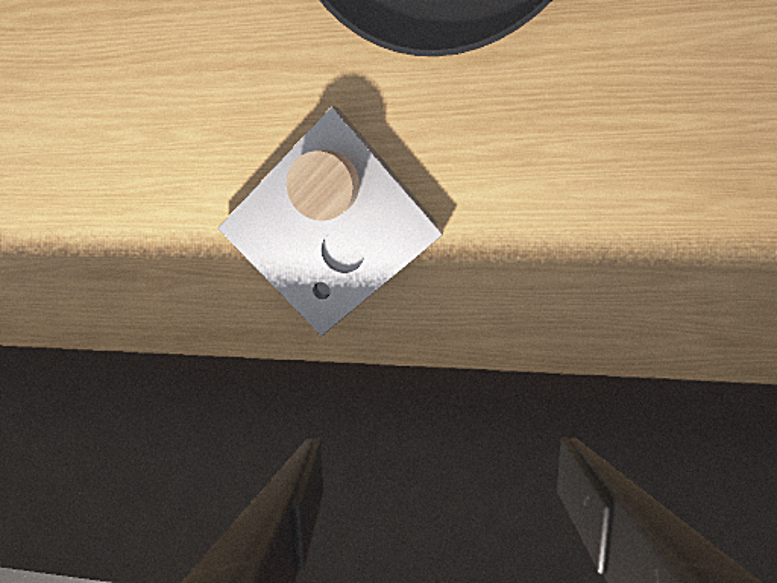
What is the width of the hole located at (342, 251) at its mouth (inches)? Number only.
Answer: 1.4
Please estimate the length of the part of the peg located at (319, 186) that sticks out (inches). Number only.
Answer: 0.9
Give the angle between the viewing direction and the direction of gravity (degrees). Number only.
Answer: 21
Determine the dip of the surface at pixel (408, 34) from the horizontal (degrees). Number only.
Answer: 24
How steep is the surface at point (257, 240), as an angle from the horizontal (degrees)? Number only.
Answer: 0
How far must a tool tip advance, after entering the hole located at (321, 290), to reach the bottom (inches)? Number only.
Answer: 0.5
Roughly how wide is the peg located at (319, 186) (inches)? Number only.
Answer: 1.9
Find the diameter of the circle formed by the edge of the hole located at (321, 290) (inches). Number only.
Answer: 0.6
